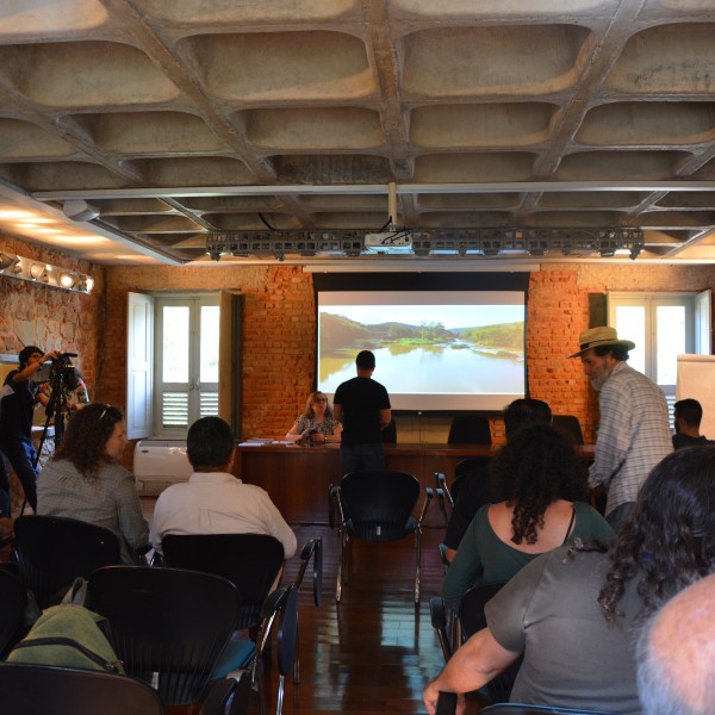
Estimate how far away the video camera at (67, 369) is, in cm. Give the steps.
Endpoints: (68, 352), (68, 390)
Real size ≈ 31.0 cm
Size in the image = 390 - 352 = 38 px
Focal length ≈ 800 px
Distance = focal length · real size / size in the image = 800 · 31.0 / 38 = 652.6 cm
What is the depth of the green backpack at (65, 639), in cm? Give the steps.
Endpoints: (6, 658), (124, 671)
Real size ≈ 22.4 cm
Size in the image = √((124 - 6)² + (671 - 658)²) = 119 px
Distance = focal length · real size / size in the image = 800 · 22.4 / 119 = 150.6 cm
